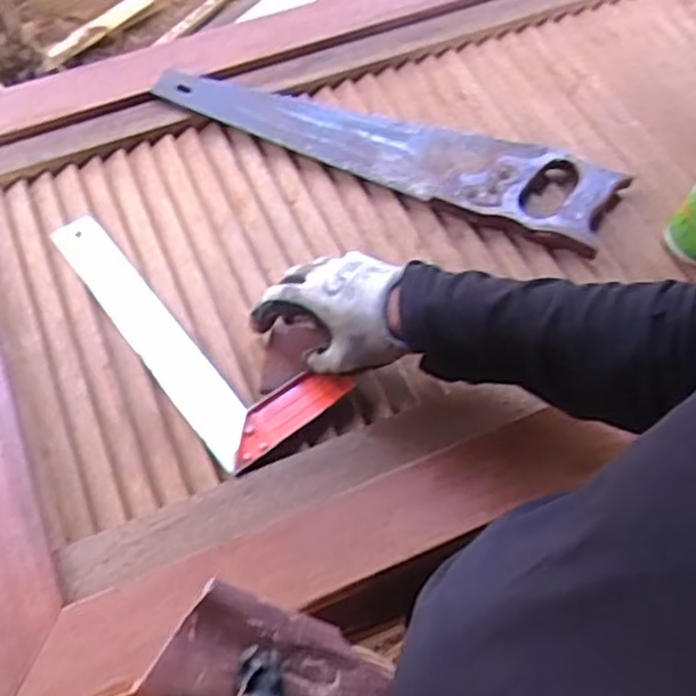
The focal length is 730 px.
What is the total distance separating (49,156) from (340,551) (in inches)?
18.87

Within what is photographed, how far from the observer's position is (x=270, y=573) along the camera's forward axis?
0.519m

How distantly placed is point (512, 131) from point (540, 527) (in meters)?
0.488

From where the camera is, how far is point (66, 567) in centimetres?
53.3

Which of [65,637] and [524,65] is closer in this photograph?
[65,637]

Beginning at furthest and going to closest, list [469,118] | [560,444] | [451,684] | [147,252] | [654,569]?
[469,118] > [147,252] > [560,444] > [451,684] > [654,569]

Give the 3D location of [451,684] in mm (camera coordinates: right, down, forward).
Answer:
(46, 152, 340)

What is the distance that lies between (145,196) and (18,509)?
0.317 metres

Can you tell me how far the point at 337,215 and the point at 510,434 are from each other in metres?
0.266

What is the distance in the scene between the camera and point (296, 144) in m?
0.723

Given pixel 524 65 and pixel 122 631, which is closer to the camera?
pixel 122 631

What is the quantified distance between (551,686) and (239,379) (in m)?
0.383

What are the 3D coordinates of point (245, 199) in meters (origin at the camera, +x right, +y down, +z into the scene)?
(-0.099, -0.144, 0.697)

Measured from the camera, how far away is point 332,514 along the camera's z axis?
1.797 ft

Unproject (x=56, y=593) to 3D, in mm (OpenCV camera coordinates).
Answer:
(-206, 174, 509)

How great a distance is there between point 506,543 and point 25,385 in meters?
0.426

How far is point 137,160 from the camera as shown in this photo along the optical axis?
716 mm

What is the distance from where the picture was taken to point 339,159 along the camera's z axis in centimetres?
71.1

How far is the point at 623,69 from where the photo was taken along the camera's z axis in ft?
2.659

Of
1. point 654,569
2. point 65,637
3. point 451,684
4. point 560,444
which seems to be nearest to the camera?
point 654,569

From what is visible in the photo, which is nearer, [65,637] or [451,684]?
[451,684]

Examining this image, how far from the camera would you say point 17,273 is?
0.657 m

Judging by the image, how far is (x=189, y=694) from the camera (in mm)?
399
